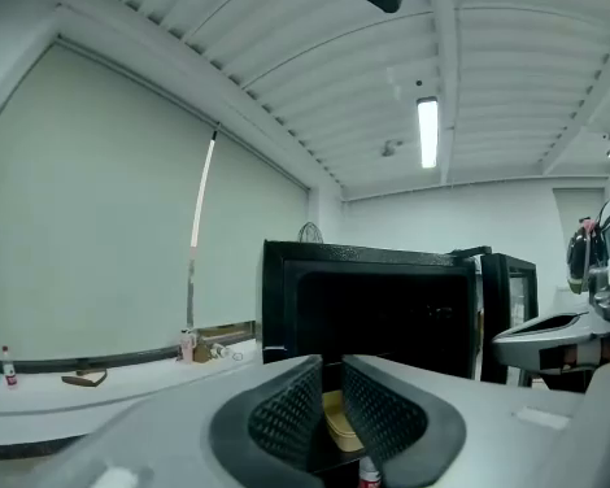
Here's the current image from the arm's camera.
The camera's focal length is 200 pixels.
What's the distance to the spot at (447, 227) from the camera position? In meters, please. 2.77
Tell me how far into the scene the spot at (260, 168) sits, measured from the camera. In meters, please. 2.36
Quick one: depth of the spot at (382, 129)? In meters, please. 2.20
Camera-to-spot at (184, 278) range? In meters, please. 1.50
Which sits closer to the camera, the spot at (326, 136) or the spot at (247, 116), in this frame? spot at (247, 116)
